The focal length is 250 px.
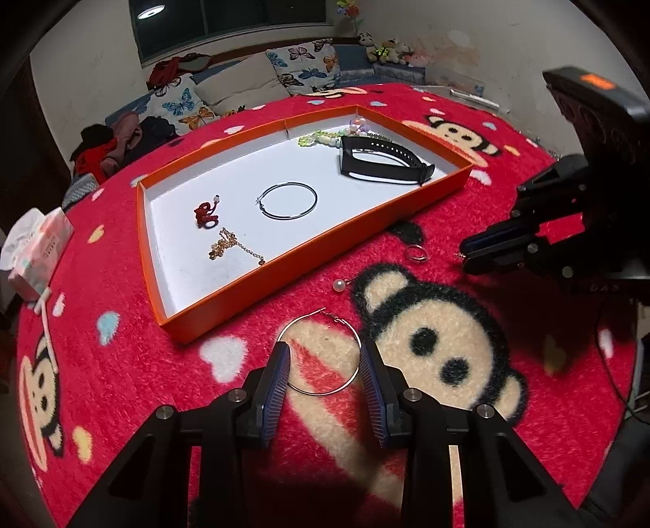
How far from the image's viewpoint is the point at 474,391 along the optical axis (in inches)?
4.64

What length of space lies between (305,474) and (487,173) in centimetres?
35.5

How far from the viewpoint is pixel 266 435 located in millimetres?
70

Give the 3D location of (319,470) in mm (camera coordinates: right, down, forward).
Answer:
(-3, 95, 101)

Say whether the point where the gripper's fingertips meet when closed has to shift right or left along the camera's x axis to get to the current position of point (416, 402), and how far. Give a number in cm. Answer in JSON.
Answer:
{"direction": "right", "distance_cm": 3.1}

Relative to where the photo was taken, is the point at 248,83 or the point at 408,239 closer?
the point at 408,239

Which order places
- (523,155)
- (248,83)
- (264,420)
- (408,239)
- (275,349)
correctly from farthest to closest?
1. (248,83)
2. (523,155)
3. (408,239)
4. (275,349)
5. (264,420)

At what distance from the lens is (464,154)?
27.2 centimetres

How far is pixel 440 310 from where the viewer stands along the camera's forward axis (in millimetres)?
148

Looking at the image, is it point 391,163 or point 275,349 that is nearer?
point 275,349

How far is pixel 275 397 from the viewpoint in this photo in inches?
3.50

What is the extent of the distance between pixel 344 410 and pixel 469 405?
7.3 cm

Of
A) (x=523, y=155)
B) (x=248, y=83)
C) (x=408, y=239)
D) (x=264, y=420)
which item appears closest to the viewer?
(x=264, y=420)

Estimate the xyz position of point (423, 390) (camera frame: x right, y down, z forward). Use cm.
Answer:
(5.4, 5.9, 12.2)

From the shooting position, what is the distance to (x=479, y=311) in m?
0.145

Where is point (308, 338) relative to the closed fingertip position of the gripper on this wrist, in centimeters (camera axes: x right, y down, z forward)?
(-1.0, -0.3, 1.1)

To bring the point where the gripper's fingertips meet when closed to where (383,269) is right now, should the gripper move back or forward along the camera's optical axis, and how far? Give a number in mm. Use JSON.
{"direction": "forward", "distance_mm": 36}

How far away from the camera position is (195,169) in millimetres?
229

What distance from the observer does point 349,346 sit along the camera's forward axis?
0.138 metres

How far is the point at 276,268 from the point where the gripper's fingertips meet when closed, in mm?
51

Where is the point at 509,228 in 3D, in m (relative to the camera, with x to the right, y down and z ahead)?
(0.120, -0.036, 0.128)

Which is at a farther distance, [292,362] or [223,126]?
[223,126]

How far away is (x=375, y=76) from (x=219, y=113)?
1.466 meters

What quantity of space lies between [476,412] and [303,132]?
0.325 m

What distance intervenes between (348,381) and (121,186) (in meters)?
0.408

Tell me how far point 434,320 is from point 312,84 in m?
1.941

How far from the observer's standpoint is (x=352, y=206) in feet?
0.660
